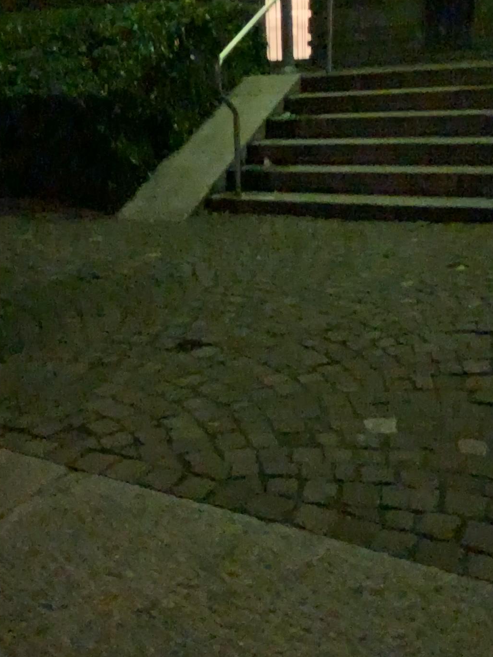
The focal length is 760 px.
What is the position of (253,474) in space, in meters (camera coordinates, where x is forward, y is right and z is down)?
(1.86, 0.02, 0.36)

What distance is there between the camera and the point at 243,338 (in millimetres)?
2826

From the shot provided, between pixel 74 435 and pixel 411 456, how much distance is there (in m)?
0.93

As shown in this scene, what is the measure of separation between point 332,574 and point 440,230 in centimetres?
333

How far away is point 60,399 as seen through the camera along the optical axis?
2371mm

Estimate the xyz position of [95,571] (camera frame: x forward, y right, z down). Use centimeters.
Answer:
(151, -30, 49)

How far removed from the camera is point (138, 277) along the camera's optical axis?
3.75 meters

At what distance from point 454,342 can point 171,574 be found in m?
1.54

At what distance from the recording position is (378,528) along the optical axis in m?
1.62

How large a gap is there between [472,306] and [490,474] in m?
1.32

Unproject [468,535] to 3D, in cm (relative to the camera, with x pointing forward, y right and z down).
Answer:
(157, 47, 44)

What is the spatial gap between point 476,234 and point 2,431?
3.04 m

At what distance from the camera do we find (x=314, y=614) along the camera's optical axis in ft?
4.44

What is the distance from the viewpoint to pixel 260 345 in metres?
2.74

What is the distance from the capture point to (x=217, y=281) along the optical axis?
142 inches

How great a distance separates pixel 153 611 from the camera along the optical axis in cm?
138

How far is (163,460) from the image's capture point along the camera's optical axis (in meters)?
1.95

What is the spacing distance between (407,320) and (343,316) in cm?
25
